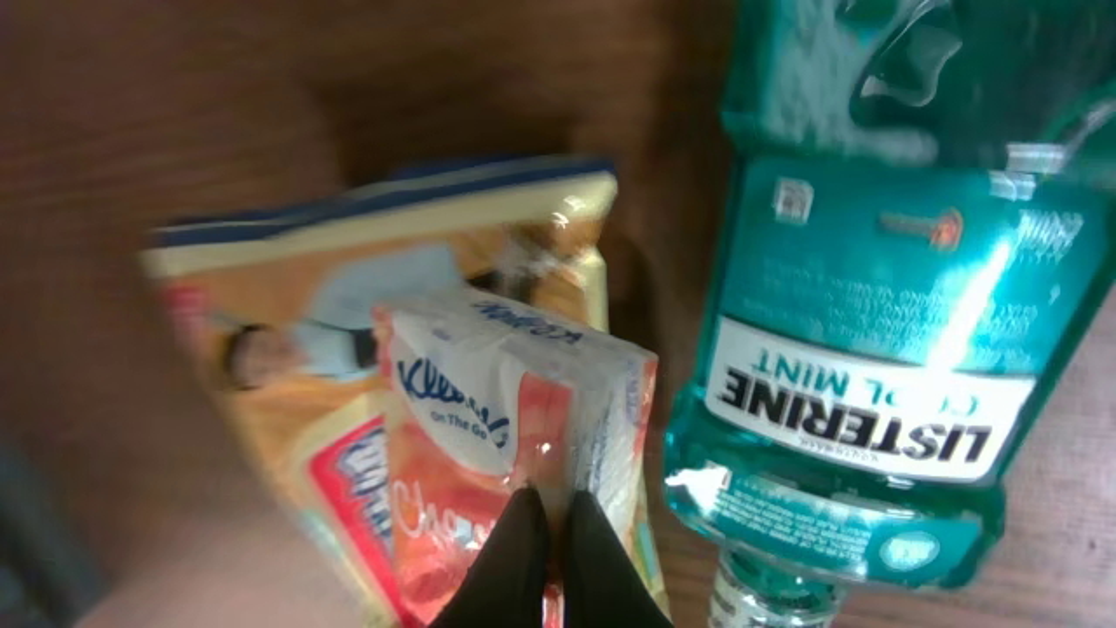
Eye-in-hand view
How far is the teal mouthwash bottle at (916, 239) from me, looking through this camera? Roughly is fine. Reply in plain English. About 0.09 metres.
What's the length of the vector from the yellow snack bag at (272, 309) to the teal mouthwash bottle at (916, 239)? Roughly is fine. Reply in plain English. That's roughly 0.14 metres.
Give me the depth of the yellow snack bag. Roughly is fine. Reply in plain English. 0.14 metres from the camera.
